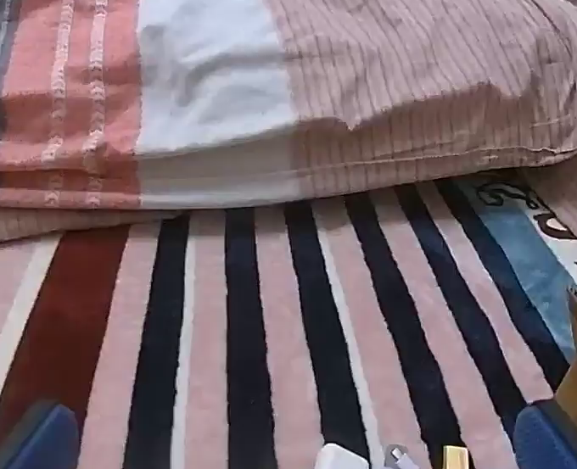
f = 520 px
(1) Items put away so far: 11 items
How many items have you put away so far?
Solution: I have put away 11 items so far.
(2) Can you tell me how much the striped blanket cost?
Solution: I can't tell what the striped blanket cost from this picture.
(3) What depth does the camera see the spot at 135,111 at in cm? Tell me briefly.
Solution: Estimated at 51.6 cm.
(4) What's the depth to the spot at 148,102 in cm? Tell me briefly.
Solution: 52.1 cm, roughly.
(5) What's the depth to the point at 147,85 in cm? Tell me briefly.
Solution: Maybe 52.3 cm.
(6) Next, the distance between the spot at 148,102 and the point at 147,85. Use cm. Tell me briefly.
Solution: ~2.0 cm
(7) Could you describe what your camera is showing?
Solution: I see a plush striped blanket in pink, black, white and dark red, with a pillow or folded cloth in pink, white and coral lying across the top, a few small objects partly visible at the bottom edge, and blue gripper tips in the lower corners.
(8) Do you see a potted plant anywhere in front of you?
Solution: No, I don't see a potted plant.
